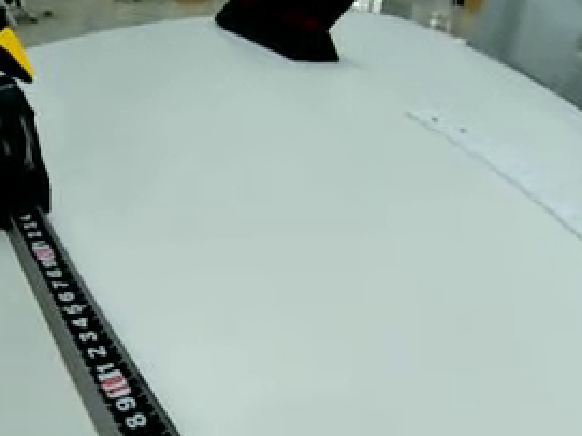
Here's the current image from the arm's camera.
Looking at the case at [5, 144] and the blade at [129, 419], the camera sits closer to the blade.
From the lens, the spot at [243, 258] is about 24.5 cm away.
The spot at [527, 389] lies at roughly 21.0 cm from the camera.
